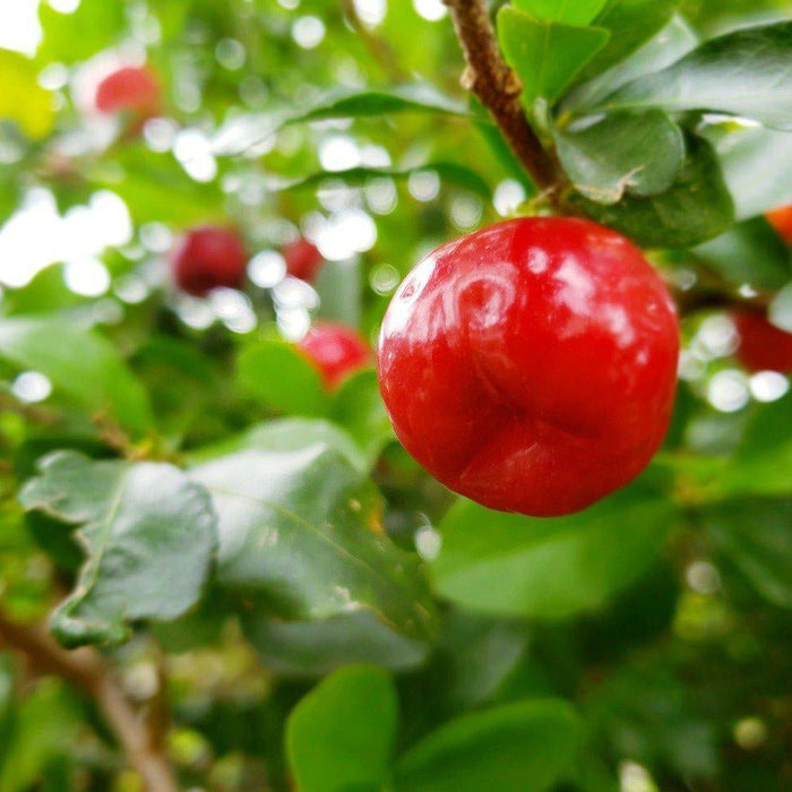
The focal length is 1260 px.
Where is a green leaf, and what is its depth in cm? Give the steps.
Pixel: (337, 110)
Edges: (215, 137), (464, 105)
Size in pixels = √((464 - 215)² + (137 - 105)²) = 251 px
Actual size ≈ 3.4 cm
Distance from the camera = focal length × actual size / size in pixels = 1260 × 3.4 / 251 = 17.1 cm
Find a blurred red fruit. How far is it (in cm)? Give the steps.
Pixel: (209, 260)
Edges: (173, 273), (243, 248)
Size in pixels = √((243 - 173)² + (273 - 248)²) = 74 px
Actual size ≈ 2.0 cm
Distance from the camera = focal length × actual size / size in pixels = 1260 × 2.0 / 74 = 34.1 cm
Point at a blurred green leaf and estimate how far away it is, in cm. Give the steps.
Pixel: (310, 539)
Edges: (204, 464), (430, 625)
Size in pixels = √((430 - 204)² + (625 - 464)²) = 277 px
Actual size ≈ 3.7 cm
Distance from the camera = focal length × actual size / size in pixels = 1260 × 3.7 / 277 = 16.8 cm
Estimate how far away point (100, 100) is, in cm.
39.7
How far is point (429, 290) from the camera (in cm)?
14.7
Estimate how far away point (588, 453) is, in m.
0.14
